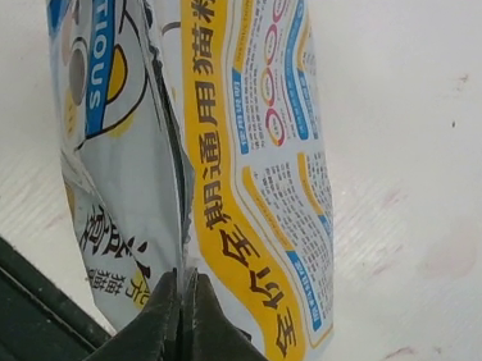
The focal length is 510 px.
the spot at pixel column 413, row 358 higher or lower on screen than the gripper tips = lower
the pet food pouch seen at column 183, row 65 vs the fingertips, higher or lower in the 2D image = higher
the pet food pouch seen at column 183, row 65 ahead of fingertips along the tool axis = 76 mm
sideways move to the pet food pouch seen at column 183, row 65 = left by 2 mm
